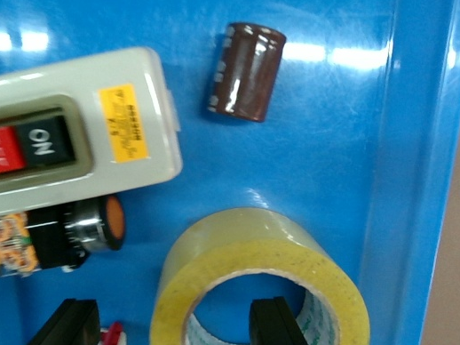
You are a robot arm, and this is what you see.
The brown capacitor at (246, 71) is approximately 2.9 centimeters in width.
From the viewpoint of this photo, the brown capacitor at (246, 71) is 16.1 centimeters away.
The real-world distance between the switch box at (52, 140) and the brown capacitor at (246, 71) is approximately 9.1 centimeters.
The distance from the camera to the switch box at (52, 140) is 13.8 centimeters.
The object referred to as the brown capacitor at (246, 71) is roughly 4.2 centimeters long.
